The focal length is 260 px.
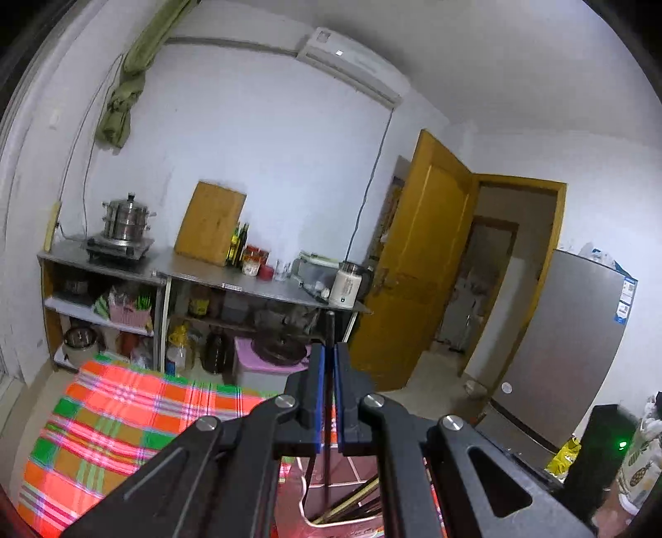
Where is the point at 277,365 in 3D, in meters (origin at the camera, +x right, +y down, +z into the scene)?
(-0.272, 0.439, 1.314)

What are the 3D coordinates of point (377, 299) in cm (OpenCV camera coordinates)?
(31.4, 9.1, 158.2)

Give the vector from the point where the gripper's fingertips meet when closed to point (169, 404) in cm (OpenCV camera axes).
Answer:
(-28.8, 18.5, 23.3)

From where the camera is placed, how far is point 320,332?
173.5 cm

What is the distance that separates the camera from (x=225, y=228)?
1.347 m

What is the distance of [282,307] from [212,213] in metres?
0.730

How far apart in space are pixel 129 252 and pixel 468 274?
397.1cm

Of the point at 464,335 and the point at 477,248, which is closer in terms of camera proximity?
the point at 477,248

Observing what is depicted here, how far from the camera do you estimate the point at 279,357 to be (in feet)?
4.358

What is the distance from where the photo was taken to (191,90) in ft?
3.341

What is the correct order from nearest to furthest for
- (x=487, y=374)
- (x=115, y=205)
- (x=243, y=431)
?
(x=243, y=431)
(x=115, y=205)
(x=487, y=374)

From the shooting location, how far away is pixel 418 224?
155.7cm

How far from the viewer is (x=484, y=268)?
3.253 m

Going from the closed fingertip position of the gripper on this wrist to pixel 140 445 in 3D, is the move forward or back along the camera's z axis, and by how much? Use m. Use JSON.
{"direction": "forward", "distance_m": 0.112}

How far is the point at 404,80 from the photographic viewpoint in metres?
1.365

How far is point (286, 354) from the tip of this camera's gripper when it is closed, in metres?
1.304

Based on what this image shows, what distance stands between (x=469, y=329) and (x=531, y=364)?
10.229 feet

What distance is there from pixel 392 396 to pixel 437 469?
2.116 metres

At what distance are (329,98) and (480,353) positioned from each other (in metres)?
2.963

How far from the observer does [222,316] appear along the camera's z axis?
1.414 metres

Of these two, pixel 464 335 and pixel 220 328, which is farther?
pixel 464 335

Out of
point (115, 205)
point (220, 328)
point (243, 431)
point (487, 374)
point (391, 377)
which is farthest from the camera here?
point (487, 374)

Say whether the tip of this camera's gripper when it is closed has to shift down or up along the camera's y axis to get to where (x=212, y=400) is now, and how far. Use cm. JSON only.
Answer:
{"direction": "down", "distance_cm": 19.4}

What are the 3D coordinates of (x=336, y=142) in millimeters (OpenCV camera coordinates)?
(66, -953, 1523)

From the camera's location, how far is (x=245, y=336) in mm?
1489

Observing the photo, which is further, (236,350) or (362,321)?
(362,321)

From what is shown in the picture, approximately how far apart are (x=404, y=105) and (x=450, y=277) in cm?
146.0
